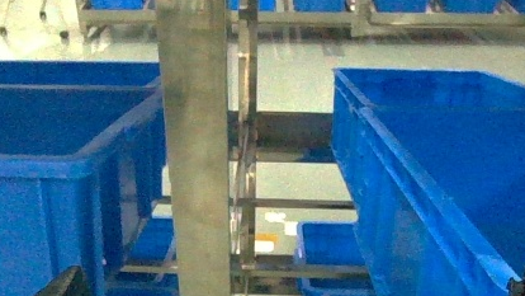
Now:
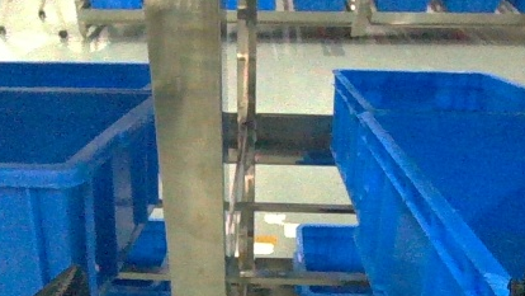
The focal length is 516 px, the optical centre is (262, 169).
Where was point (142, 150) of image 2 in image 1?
[146, 145]
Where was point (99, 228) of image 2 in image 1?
[106, 219]
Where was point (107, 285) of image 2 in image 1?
[113, 276]
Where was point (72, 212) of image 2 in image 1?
[81, 203]
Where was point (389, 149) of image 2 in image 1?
[388, 142]
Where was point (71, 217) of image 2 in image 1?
[80, 208]
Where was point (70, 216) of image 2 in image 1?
[78, 207]
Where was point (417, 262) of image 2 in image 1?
[415, 250]
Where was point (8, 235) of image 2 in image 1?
[18, 225]
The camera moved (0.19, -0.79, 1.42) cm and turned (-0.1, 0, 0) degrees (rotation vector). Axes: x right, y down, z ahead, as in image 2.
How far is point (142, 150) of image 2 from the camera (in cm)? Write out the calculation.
Match in image 1: (146, 145)
Lens distortion: small
Without the rotation = (146, 145) rotated by (0.1, 0, 0) degrees = (146, 144)
Parallax in y = 144 - 150 = -6 px, too small to triangulate
Depth ~ 64.5 cm
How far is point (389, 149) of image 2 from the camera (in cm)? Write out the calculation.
Match in image 1: (388, 142)
Lens distortion: small
Without the rotation = (388, 142) rotated by (0.1, 0, 0) degrees = (388, 141)
Parallax in y = 141 - 149 = -8 px, too small to triangulate
Depth ~ 50.1 cm
